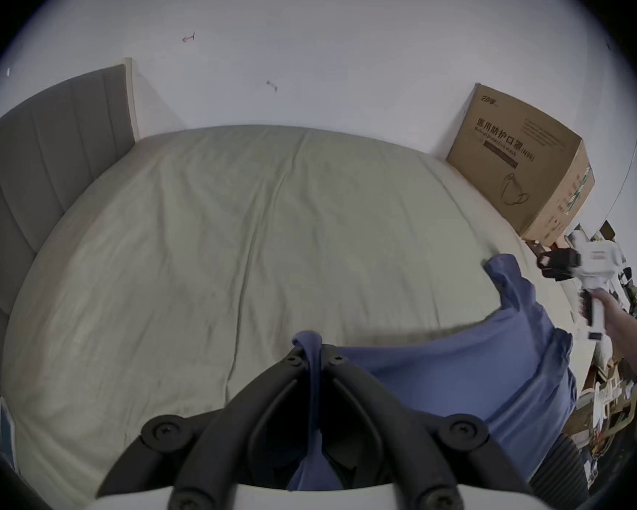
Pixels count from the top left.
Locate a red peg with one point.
not in view

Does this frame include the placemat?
no

